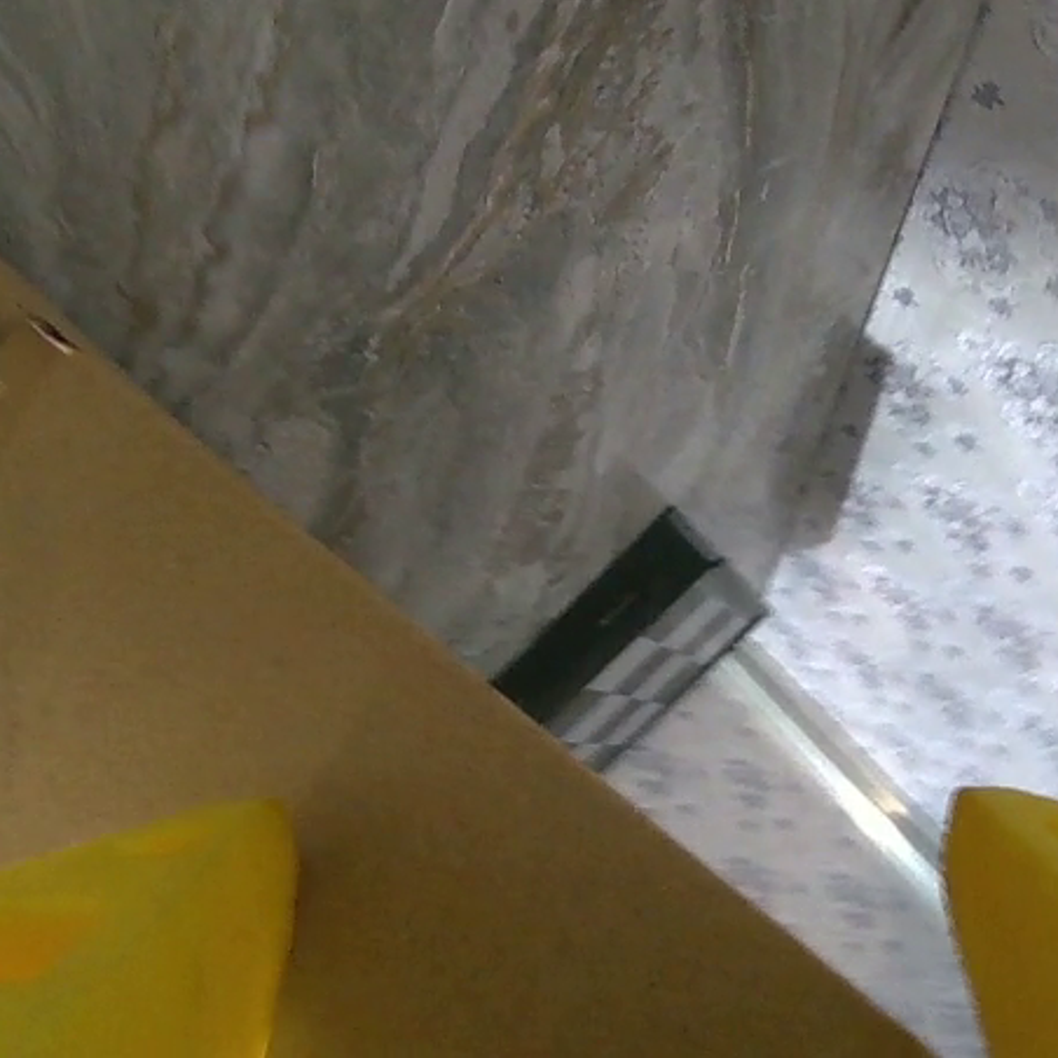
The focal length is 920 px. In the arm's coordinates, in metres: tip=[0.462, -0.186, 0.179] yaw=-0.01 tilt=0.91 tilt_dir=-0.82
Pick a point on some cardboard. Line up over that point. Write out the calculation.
Cardboard: pixel (132, 647)
Where the gripper would land: (611, 843)
Offset right in the picture ≈ -0.027 m
Offset up in the picture ≈ -0.003 m
Picture right, in the arm's axes = (cos(yaw), sin(yaw)) = (cos(-0.01), sin(-0.01)) = (1.000, -0.010)
Picture up, in the arm's axes = (-sin(yaw), cos(yaw)) = (0.010, 1.000)
Move = offset right * picture right + offset up * picture up = -0.027 * (1.000, -0.010) + (-0.003) * (0.010, 1.000) = (-0.027, -0.003) m
Goal = tip + move = (0.462, -0.186) + (-0.027, -0.003) = (0.435, -0.189) m
Length of the move = sqrt((-0.027)^2 + (-0.003)^2) = 0.027 m
Lined up before moving (within 0.02 m)? 0.027 >= 0.02, so no
